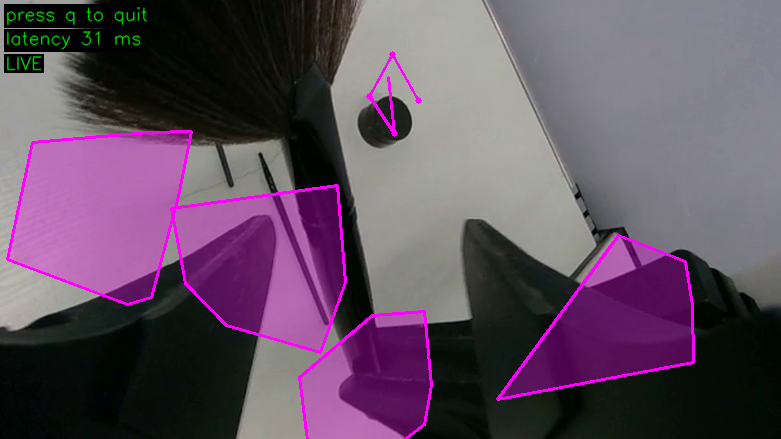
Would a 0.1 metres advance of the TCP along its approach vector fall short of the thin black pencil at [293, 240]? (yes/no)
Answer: Yes.
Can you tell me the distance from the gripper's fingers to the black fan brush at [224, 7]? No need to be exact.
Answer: 0.08 metres in a straight line.
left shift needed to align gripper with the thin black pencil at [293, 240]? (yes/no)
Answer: Yes.
